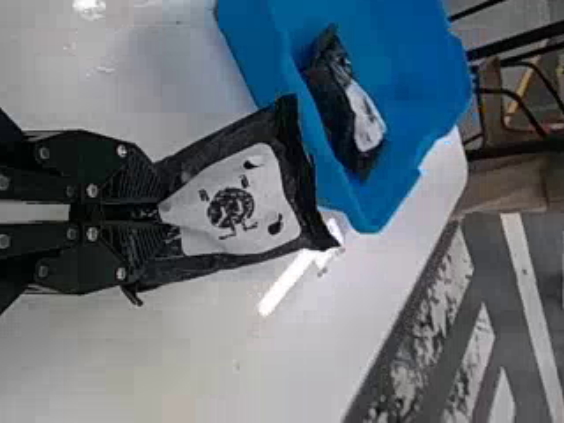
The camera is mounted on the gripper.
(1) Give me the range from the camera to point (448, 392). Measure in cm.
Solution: 233.8 centimeters or so.
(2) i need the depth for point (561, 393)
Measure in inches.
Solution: 184.7 inches.
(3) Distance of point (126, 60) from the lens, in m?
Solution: 0.249 meters, roughly.
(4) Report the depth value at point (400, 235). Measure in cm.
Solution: Around 49.1 centimeters.
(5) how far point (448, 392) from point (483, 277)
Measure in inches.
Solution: It comes to 38.9 inches.
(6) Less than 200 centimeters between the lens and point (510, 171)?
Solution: yes
